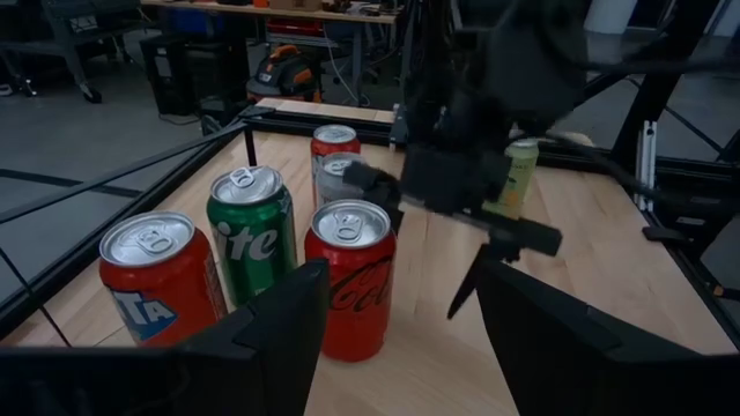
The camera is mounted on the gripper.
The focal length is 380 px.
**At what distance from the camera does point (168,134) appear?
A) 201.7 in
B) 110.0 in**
B) 110.0 in

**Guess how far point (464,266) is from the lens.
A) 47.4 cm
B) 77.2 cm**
A) 47.4 cm

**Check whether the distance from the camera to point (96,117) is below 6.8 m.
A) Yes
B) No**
A) Yes

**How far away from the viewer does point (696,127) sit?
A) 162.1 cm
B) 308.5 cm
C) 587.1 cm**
B) 308.5 cm

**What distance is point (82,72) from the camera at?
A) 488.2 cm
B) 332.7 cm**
B) 332.7 cm

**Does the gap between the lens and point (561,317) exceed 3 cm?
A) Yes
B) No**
A) Yes

